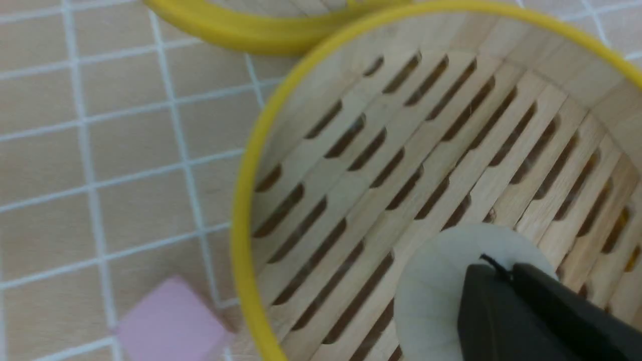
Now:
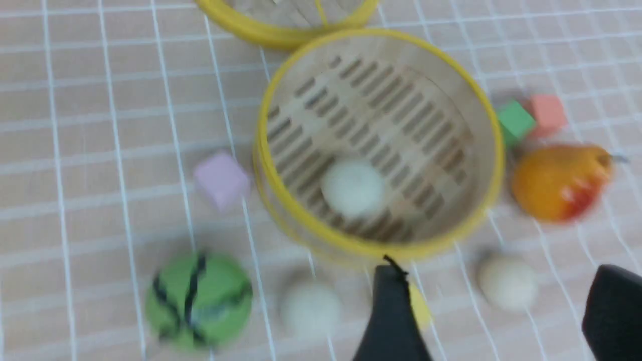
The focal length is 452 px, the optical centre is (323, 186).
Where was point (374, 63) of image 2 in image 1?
[444, 59]
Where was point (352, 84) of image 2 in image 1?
[407, 102]
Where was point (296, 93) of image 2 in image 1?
[308, 133]
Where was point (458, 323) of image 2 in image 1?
out of view
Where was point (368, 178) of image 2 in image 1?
hidden
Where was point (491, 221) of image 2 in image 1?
out of view
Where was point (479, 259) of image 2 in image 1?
out of view
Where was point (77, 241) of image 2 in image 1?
out of view
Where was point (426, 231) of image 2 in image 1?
out of view
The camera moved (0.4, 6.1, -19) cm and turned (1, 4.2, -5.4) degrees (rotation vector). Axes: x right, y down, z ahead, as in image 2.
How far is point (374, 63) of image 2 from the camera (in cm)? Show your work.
Same point in image 1: (444, 59)
Lens distortion: small
Corrected for the turn = (444, 59) rotated by (-1, -4.2, 5.4) degrees = (419, 80)
Disparity in x = 419 − 374 = 45 px
Pixels from centre = 419 − 323 = 96 px
Depth = (focal length × move right − pixels from centre × move ahead) / disparity = (452 × 0.4 − 96 × (-19)) / 45 = (180.8 − (-1824)) / 45 = 2004.8 / 45 = 44.6 cm
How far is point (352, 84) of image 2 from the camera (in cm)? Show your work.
Same point in image 1: (407, 102)
Lens distortion: small
Corrected for the turn = (407, 102) rotated by (-1, -4.2, 5.4) degrees = (380, 118)
Disparity in y = 118 − 84 = 34 px
Pixels from centre = 118 − 186 = -68 px
Depth = (focal length × move down − pixels from centre × move ahead) / disparity = (452 × 6.1 − (-68) × (-19)) / 34 = (2757.2 − 1292) / 34 = 1465.2 / 34 = 43.1 cm
